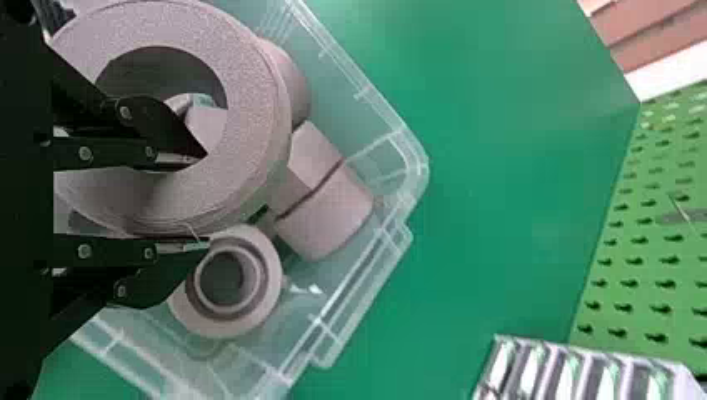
Q1. The surface at column 517, row 35 vs the surface at column 297, row 94, which is nearer the lens?
A1. The surface at column 297, row 94.

Q2. Estimate the true distance between the surface at column 581, row 287 and the surface at column 297, row 94. I need it in millimeters.
A2. Approximately 636mm.

Q3. Tell me the distance between the surface at column 642, row 92 and the surface at column 524, row 149. I need it in millimeters.
A3. Approximately 678mm.

Q4. Estimate the camera's range to the surface at column 524, row 149. I need it in millimeters.
A4. Approximately 662mm.

